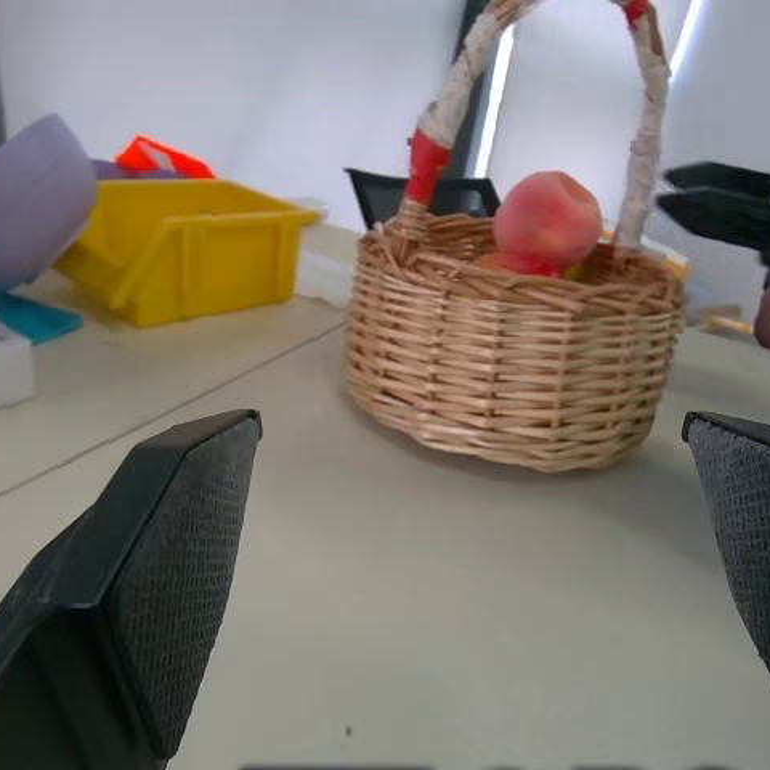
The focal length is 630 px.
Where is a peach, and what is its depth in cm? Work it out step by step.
Location: (551, 217)
Endpoints: (504, 204), (601, 233)
Apparent span = sqrt((601 - 504)^2 + (233 - 204)^2) = 101 px
True span ≈ 6.3 cm
Depth = focal length * true span / apparent span = 630 * 6.3 / 101 = 39.3 cm
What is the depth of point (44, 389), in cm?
36.7
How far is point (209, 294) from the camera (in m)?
0.50
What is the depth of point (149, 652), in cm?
6.5
